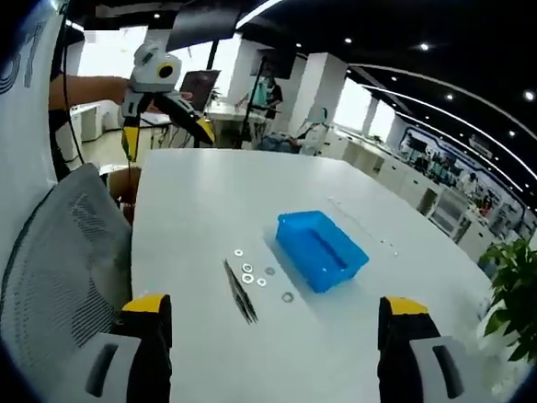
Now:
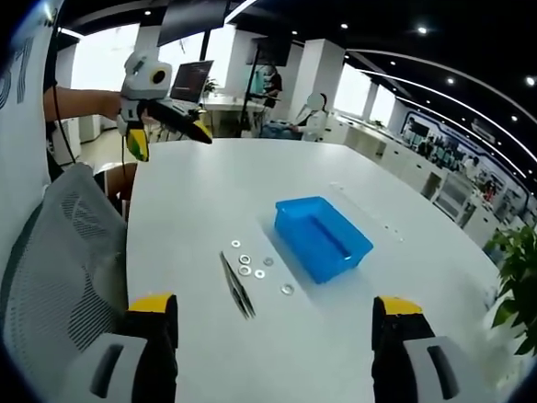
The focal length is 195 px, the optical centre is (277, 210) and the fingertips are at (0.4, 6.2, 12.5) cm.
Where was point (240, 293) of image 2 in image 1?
[243, 300]
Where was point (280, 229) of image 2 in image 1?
[282, 240]
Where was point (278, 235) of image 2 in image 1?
[279, 245]
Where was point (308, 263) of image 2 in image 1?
[307, 273]
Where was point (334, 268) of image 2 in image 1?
[332, 278]
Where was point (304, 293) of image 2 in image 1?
[304, 302]
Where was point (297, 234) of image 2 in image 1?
[297, 245]
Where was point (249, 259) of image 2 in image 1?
[251, 268]
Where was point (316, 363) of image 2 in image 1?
[316, 368]
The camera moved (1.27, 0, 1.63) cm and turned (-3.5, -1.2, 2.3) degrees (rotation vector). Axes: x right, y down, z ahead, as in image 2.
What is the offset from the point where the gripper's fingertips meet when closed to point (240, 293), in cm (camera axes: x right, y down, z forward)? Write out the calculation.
In image 1: (243, 300)
Lens distortion: small
Without the rotation = (243, 300) rotated by (3.5, 1.2, -2.3) degrees = (251, 287)
Shift in x = 251 - 240 = 11 px
Pixels from centre = 251 - 277 = -26 px
Depth = (focal length * move right - pixels from centre * move ahead) / shift = (195 * 1.27 - (-26) * 1.63) / 11 = (247.65 - (-42.38)) / 11 = 290.03 / 11 = 26.4 cm
Right of the camera ≈ -5.4 cm
Down from the camera ≈ 12.2 cm
Offset = (right, down, depth) - fingertips = (-5.4, 12.2, 26.4) - (0.4, 6.2, 12.5) = (-5.8, 6.0, 13.9) cm
Would closing now pinch that exact spot? no
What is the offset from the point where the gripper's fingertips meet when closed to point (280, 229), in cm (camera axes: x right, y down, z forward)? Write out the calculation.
In image 1: (282, 240)
Lens distortion: small
Without the rotation = (282, 240) rotated by (3.5, 1.2, -2.3) degrees = (287, 228)
Shift in x = 287 - 280 = 7 px, too small to triangulate
Depth by eye ≈ 37.4 cm
Right of the camera = (x - centre x) * depth / focal length = (280 - 277) * 37.4 / 195 = 0.6 cm
Down from the camera = (y - centre y) * depth / focal length = (229 - 210) * 37.4 / 195 = 3.6 cm
Offset = (right, down, depth) - fingertips = (0.6, 3.6, 37.4) - (0.4, 6.2, 12.5) = (0.2, -2.6, 24.9) cm
Would closing now pinch that exact spot? no
